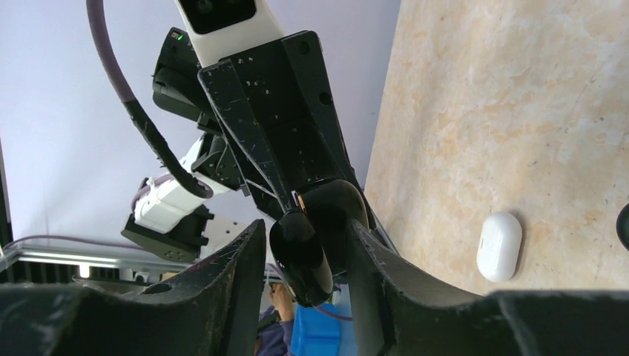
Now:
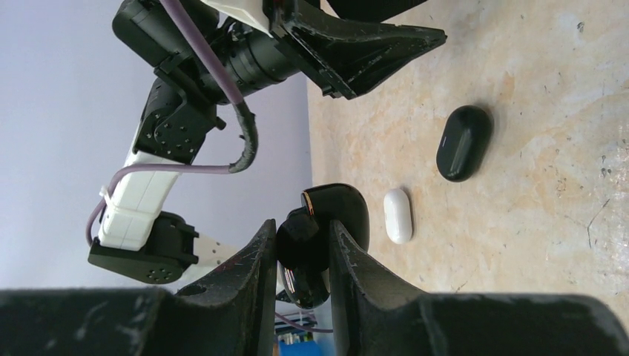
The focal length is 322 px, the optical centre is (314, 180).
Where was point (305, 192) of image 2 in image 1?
moved
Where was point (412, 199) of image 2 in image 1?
[527, 233]
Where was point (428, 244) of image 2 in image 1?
hidden
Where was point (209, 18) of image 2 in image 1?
moved
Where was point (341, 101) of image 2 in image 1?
[443, 70]
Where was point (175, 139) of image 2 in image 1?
moved
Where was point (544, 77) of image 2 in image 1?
out of view
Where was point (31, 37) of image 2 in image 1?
out of view
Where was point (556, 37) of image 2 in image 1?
out of view
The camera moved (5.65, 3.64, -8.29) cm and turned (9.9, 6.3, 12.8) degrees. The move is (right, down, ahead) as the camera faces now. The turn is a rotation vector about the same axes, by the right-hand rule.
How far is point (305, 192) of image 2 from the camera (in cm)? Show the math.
In image 1: it moved, so can't triangulate
Estimated depth ≈ 15.4 cm
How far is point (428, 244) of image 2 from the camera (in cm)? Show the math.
In image 1: hidden, so can't triangulate
Estimated depth ≈ 35.4 cm
